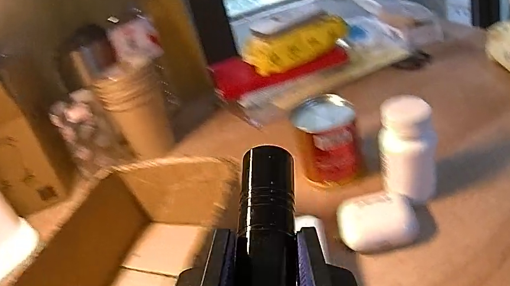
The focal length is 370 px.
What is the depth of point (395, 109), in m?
0.245
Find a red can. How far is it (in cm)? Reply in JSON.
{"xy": [326, 120], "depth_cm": 29.1}
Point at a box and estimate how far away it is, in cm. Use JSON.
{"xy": [4, 143], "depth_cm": 34.2}
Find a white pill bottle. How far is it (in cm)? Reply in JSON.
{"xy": [408, 135], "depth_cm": 23.8}
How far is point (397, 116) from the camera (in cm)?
23.9
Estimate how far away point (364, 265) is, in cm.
23.4
